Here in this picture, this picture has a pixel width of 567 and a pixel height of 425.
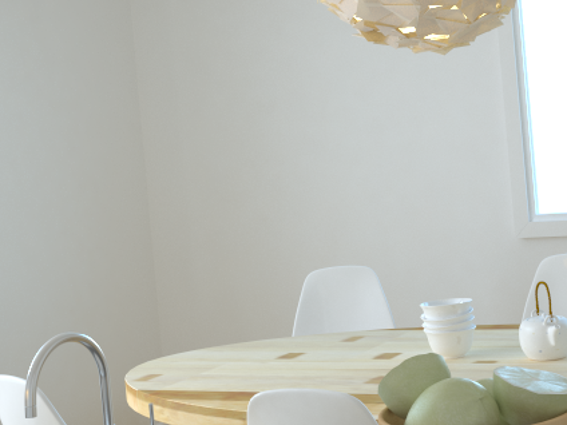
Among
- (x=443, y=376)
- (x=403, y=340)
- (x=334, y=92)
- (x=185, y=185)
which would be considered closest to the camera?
(x=443, y=376)

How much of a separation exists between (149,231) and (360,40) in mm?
1456

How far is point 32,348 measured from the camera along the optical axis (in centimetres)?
513

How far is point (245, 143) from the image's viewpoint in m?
5.52

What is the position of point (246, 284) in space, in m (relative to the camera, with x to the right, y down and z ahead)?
(-0.17, 0.33, 5.59)

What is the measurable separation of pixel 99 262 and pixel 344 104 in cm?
133

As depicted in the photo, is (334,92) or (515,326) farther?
(334,92)

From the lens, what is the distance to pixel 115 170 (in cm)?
563

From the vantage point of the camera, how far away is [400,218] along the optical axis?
203 inches

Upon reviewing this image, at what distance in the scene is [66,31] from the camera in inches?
212

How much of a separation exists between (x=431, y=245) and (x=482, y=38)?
0.92 m

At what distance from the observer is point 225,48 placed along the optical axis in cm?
553

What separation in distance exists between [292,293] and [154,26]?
145cm

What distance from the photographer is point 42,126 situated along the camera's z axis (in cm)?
523

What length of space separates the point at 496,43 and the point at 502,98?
0.23 m

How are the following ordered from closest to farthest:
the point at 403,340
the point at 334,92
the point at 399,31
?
the point at 399,31
the point at 403,340
the point at 334,92

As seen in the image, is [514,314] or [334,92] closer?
[514,314]

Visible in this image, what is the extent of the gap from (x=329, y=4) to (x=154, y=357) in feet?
10.1

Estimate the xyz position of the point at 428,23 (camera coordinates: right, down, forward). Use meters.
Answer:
(0.37, -0.48, 3.00)

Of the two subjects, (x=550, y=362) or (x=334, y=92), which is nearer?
(x=550, y=362)

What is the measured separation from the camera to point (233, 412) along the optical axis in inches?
118

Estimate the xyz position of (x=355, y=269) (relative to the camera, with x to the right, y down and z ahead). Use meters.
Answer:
(0.27, 0.21, 4.40)

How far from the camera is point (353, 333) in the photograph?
394cm
